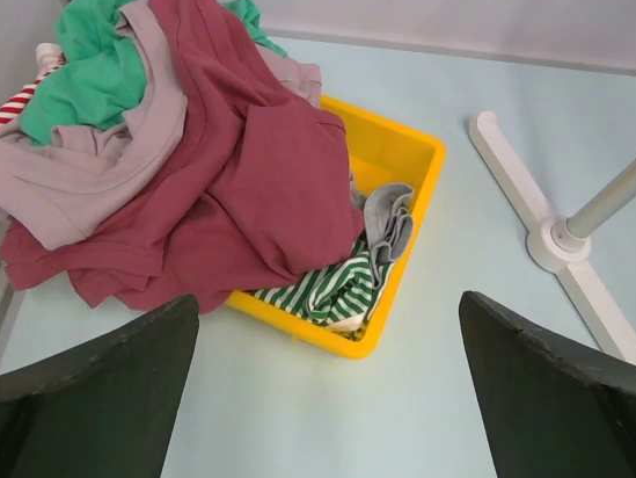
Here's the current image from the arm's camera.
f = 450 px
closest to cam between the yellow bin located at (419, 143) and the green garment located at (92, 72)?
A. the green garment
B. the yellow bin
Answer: A.
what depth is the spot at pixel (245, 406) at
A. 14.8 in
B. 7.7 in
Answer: A.
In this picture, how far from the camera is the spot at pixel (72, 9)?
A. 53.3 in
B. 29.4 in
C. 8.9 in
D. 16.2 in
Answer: D.
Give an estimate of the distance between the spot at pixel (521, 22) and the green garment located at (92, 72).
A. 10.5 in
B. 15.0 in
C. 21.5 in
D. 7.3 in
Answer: C.
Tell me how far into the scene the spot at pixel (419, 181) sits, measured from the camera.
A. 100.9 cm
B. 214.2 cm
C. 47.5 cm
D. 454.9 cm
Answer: C.
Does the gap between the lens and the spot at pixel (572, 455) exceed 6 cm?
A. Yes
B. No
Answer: A.
